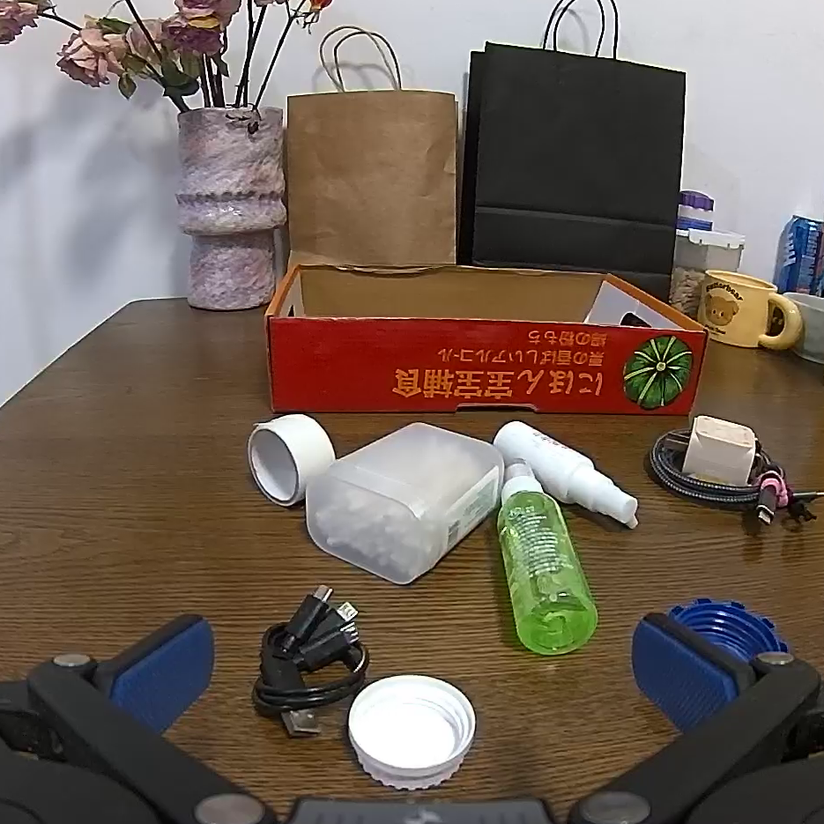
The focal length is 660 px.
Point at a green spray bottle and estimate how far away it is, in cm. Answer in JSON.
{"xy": [553, 607], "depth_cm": 24.1}
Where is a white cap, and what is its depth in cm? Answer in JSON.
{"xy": [411, 726], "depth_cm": 20.1}
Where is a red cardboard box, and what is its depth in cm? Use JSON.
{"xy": [352, 337], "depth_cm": 43.7}
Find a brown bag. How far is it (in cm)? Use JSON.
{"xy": [372, 161], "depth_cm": 72.1}
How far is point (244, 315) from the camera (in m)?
0.714
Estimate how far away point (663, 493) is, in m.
0.380
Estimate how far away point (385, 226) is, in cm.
74.6
